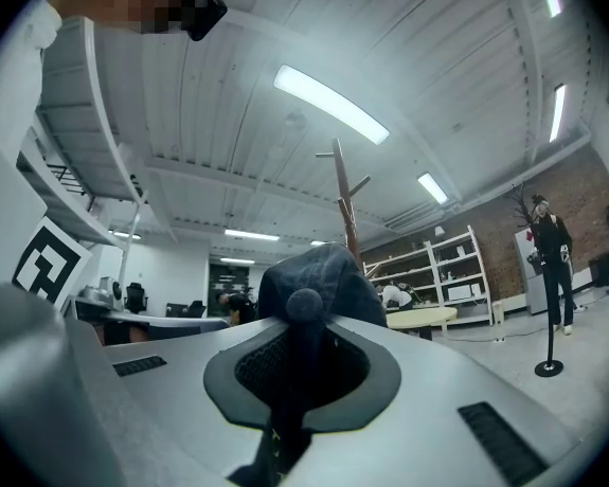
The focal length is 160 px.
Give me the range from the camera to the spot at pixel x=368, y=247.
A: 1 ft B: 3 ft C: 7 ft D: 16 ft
D
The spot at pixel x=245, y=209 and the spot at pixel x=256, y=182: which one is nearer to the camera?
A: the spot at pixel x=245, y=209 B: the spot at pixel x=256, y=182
B
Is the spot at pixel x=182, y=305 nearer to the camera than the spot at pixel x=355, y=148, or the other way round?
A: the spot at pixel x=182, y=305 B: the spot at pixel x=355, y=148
B
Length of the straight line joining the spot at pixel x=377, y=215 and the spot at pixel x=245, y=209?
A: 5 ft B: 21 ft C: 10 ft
C
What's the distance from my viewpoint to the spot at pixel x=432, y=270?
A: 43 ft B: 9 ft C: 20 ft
B
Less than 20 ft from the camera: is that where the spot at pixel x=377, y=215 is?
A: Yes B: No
A
